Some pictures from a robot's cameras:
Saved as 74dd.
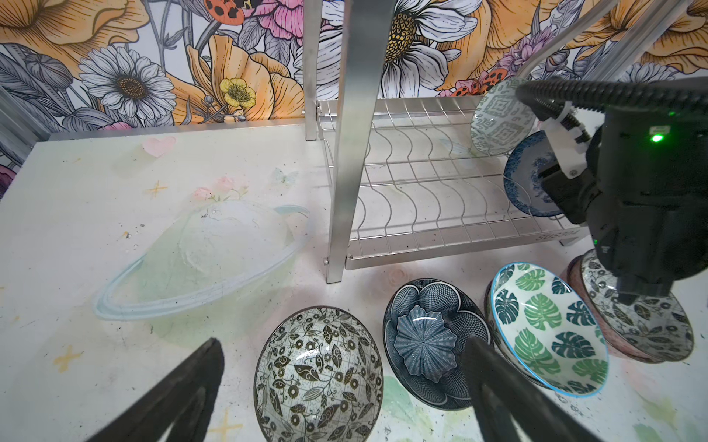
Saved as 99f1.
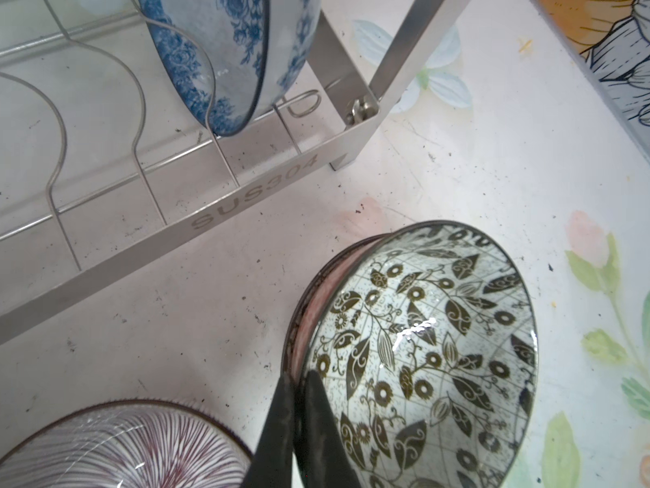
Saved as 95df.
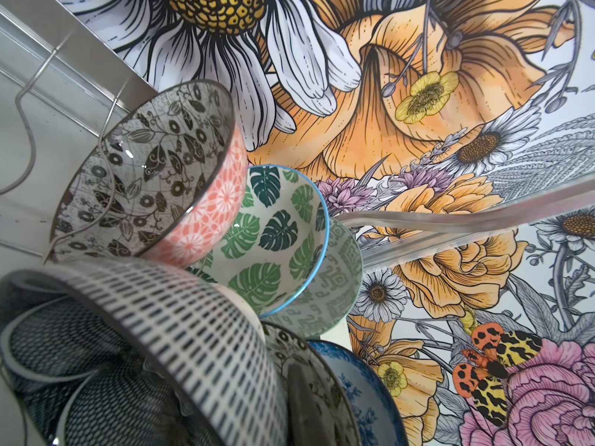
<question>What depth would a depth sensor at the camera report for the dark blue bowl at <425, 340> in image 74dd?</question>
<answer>29.4cm</answer>
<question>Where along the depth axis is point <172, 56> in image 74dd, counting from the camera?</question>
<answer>40.2cm</answer>
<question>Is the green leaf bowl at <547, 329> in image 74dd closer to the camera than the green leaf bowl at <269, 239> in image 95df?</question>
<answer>no</answer>
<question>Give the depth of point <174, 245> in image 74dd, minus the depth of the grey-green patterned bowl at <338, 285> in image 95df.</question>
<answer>11.1cm</answer>
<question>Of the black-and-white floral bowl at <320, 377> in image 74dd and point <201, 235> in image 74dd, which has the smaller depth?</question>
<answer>the black-and-white floral bowl at <320, 377> in image 74dd</answer>
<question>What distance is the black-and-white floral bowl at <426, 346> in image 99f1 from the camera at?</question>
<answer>15.9cm</answer>
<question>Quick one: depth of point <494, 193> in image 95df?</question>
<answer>49.9cm</answer>
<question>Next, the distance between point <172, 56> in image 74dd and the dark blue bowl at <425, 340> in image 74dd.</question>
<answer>54.3cm</answer>
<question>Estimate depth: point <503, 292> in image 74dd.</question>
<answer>30.8cm</answer>
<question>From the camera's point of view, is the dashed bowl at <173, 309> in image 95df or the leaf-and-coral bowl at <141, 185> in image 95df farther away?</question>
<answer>the leaf-and-coral bowl</answer>
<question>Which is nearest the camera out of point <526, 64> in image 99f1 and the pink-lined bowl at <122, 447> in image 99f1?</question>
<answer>the pink-lined bowl at <122, 447> in image 99f1</answer>
